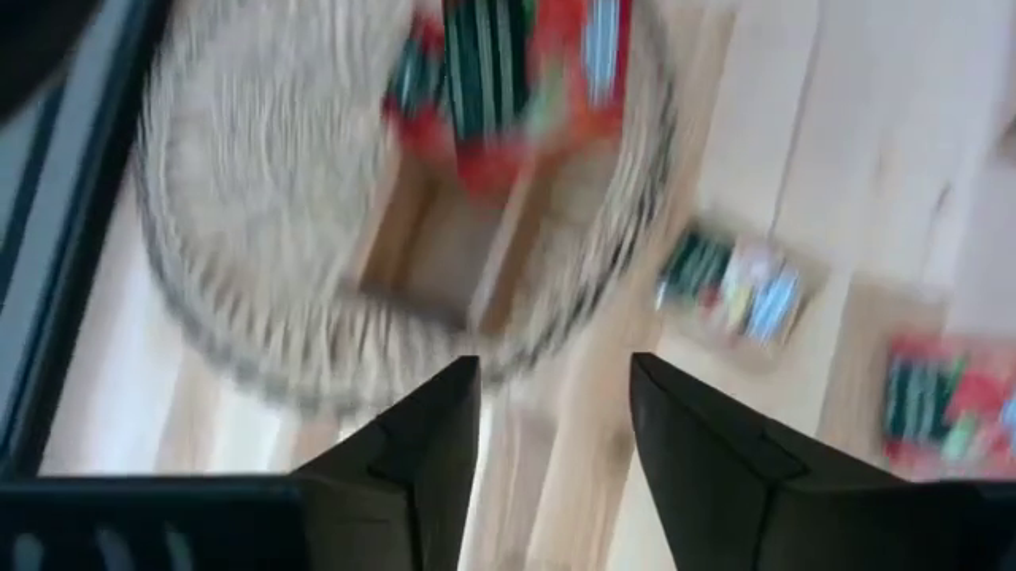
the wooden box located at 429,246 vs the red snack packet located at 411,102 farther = wooden box
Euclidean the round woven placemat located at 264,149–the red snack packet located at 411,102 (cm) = 15.2
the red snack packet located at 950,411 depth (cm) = 25.0
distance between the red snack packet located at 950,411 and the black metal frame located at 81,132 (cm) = 56.6
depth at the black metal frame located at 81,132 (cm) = 36.8
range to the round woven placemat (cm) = 34.9
